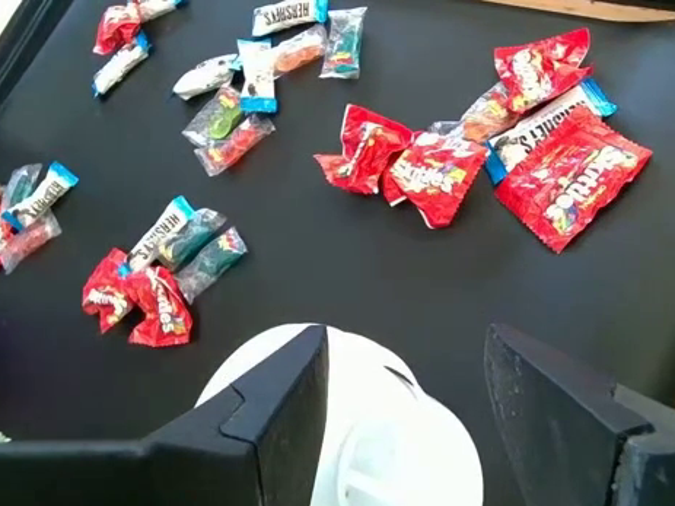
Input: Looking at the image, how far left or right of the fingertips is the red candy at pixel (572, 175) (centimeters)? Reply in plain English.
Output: Relative to the jaws, the side-to-side position of the red candy at pixel (572, 175) is 12.2 centimeters to the right.
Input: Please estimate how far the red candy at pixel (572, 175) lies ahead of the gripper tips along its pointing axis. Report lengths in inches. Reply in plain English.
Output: Looking down the gripper's axis, the fingertips are behind the red candy at pixel (572, 175) by 8.4 inches.
